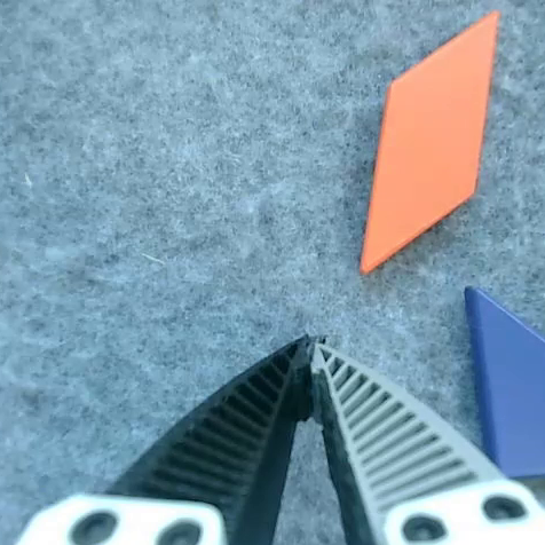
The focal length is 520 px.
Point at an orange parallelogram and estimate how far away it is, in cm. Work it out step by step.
Location: (431, 136)
Endpoints: (380, 134), (479, 149)
Size in pixels = √((479 - 380)² + (149 - 134)²) = 100 px
True size ≈ 2.4 cm
Depth = focal length · true size / size in pixels = 520 · 2.4 / 100 = 12.5 cm
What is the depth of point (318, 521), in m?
0.128
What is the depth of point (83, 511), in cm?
7.2
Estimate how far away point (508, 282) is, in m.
0.132
